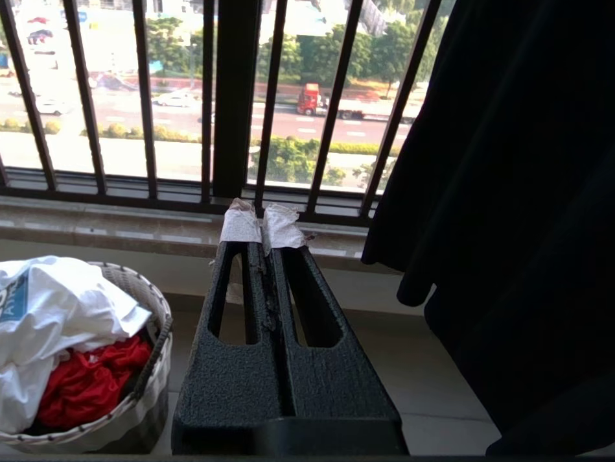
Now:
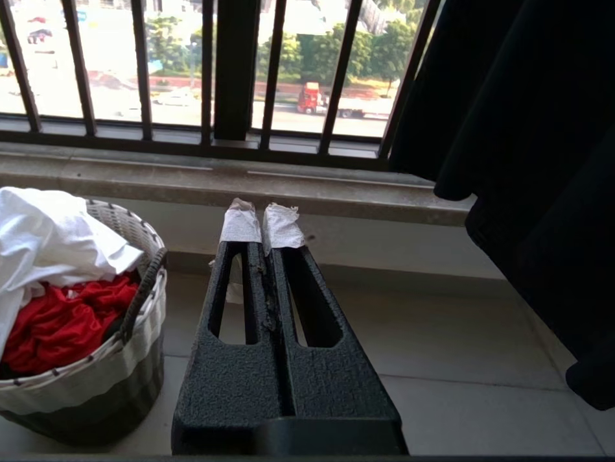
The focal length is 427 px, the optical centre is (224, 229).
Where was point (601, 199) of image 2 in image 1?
[496, 333]
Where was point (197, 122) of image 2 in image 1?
[198, 177]
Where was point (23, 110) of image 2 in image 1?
[39, 163]
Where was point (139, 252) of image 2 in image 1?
[148, 313]
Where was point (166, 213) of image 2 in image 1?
[170, 263]
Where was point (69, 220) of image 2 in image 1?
[90, 295]
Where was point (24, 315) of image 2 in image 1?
[54, 378]
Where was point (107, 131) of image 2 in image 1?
[117, 189]
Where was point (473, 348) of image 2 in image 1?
[445, 384]
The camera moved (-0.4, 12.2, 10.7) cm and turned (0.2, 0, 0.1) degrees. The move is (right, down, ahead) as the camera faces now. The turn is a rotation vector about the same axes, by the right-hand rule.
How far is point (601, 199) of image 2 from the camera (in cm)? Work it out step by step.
Match in image 1: (496, 333)
Lens distortion: small
With the camera's turn undone = (496, 333) rotated by (-0.2, 0, -0.1) degrees = (496, 334)
Parallax in y = 334 - 199 = 135 px
Pixels from centre = 334 - 229 = 105 px
Depth = (focal length * move down - pixels from centre * move ahead) / parallax = (427 * 12.2 - 105 * 10.7) / 135 = (5209.4 - 1123.5) / 135 = 4085.9 / 135 = 30.3 cm
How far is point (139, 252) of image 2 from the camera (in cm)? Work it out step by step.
Match in image 1: (148, 313)
Lens distortion: small
With the camera's turn undone = (148, 313) rotated by (-0.2, 0, -0.1) degrees = (148, 315)
Parallax in y = 315 - 252 = 63 px
Pixels from centre = 315 - 229 = 86 px
Depth = (focal length * move down - pixels from centre * move ahead) / parallax = (427 * 12.2 - 86 * 10.7) / 63 = (5209.4 - 920.2) / 63 = 4289.2 / 63 = 68.1 cm
